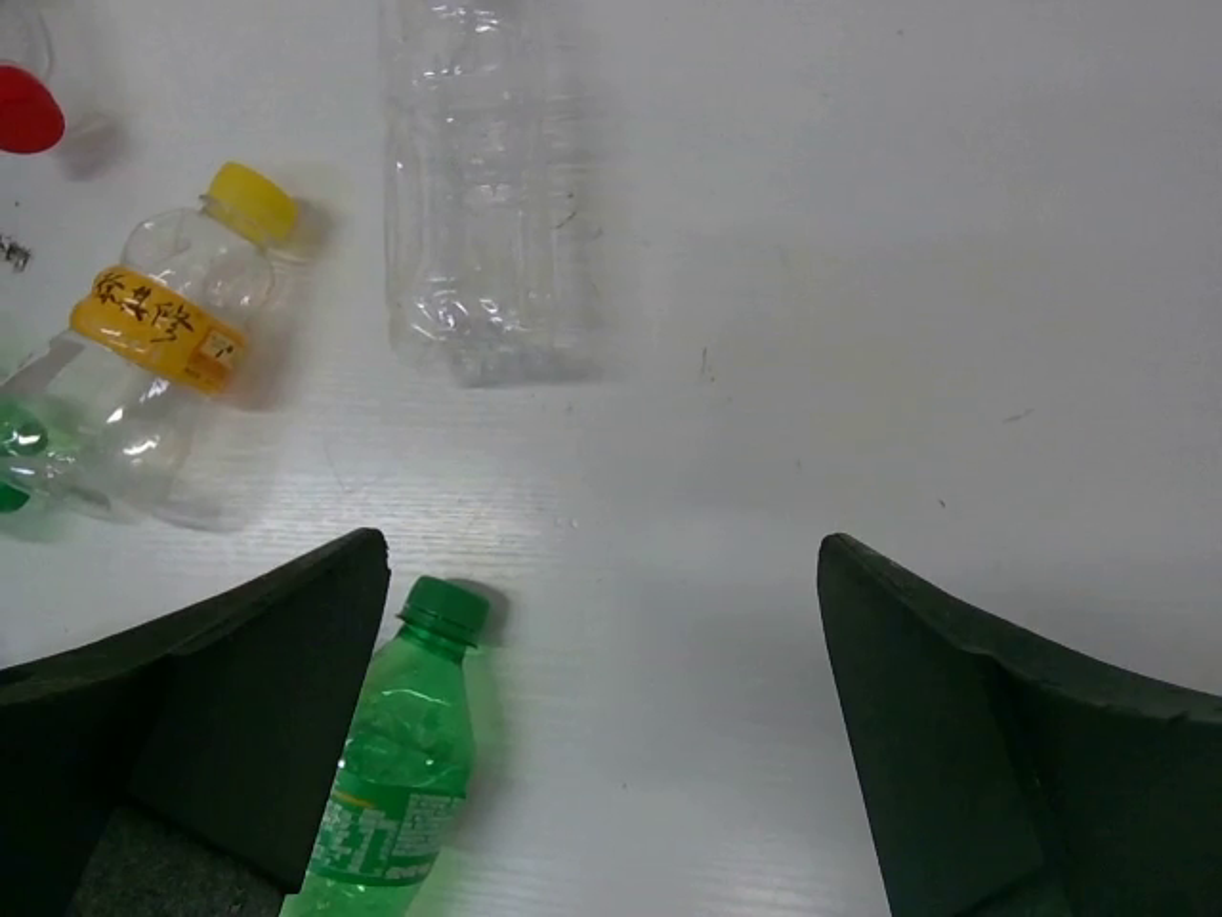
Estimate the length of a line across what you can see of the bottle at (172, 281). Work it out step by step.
Real size ~ 15.1 cm
Edge pixels: (50, 497), (240, 164)
Size in pixels = sqrt((240 - 50)**2 + (497 - 164)**2) = 383 px
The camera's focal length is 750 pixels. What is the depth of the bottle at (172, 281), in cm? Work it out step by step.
Distance from the camera = focal length * real size / size in pixels = 750 * 15.1 / 383 = 29.6 cm
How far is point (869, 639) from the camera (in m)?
0.117
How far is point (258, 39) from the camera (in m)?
0.344
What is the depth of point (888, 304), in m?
0.301
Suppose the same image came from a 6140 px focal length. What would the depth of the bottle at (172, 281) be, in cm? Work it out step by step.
Distance from the camera = focal length * real size / size in pixels = 6140 * 15.1 / 383 = 242.1 cm
